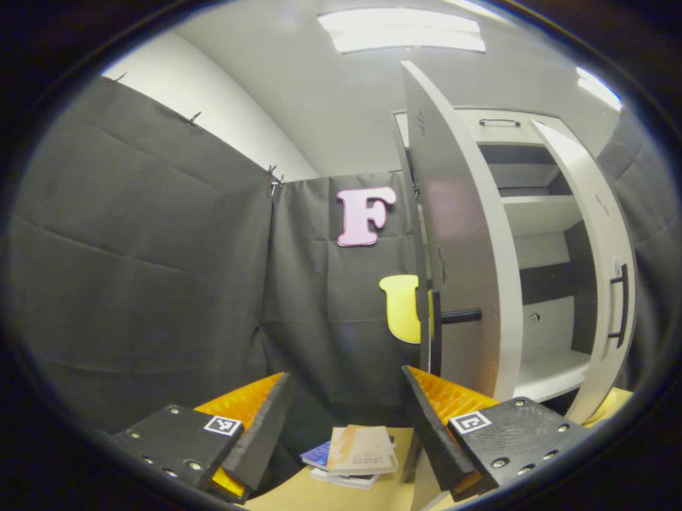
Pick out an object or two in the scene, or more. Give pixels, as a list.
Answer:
- cabinet [545,234]
- books [354,452]
- table [325,497]

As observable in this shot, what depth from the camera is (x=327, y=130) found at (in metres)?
2.283

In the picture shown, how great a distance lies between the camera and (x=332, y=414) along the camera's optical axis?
796 millimetres

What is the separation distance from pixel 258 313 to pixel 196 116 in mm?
1237

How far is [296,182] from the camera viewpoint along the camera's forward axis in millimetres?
1314

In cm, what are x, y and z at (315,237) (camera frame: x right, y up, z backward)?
(-12.9, 10.3, -112.5)

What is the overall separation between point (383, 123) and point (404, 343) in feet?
7.961

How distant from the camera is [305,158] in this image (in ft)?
9.144

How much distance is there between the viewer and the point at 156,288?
552 mm

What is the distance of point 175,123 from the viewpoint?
63.7cm

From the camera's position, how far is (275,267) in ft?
3.627

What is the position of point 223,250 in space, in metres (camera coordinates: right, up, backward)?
(-0.505, 0.024, -0.884)

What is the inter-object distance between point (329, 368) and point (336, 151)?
274.2cm

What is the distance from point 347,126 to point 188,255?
7.616 feet

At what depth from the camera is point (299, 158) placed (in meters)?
2.576

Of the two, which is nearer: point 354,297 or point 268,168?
point 354,297

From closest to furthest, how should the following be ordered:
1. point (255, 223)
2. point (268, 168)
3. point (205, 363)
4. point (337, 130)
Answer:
point (205, 363)
point (255, 223)
point (268, 168)
point (337, 130)

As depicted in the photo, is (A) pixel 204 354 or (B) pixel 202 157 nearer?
(A) pixel 204 354
